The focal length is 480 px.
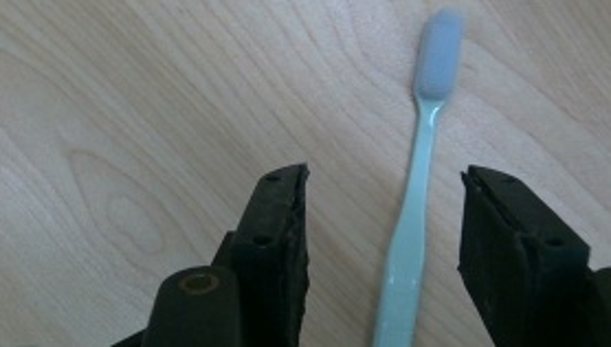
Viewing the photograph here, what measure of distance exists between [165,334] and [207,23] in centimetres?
12.2

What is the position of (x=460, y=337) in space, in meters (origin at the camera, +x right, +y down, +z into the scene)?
(0.053, 0.056, 0.158)

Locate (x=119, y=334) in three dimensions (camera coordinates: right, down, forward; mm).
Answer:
(-62, 55, 167)

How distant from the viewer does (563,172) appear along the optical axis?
0.152 meters

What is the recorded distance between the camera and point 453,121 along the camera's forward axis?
0.154 meters

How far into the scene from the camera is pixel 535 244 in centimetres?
6.9

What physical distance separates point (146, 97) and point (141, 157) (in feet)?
0.065

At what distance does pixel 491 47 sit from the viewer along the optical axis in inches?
5.97

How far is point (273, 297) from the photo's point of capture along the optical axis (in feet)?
0.243

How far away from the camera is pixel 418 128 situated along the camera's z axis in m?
0.153

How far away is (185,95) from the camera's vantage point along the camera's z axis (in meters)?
0.161

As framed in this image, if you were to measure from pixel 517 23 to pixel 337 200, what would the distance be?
0.272 feet

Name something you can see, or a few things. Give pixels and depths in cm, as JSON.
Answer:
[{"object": "pale-green toothbrush", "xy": [409, 240], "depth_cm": 15.5}, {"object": "wooden table", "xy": [45, 75], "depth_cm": 16.5}]

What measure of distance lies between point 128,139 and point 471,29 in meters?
0.119

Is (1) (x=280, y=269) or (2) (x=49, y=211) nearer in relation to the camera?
(1) (x=280, y=269)

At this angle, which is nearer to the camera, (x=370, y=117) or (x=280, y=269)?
(x=280, y=269)

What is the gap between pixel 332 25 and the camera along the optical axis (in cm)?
15.6
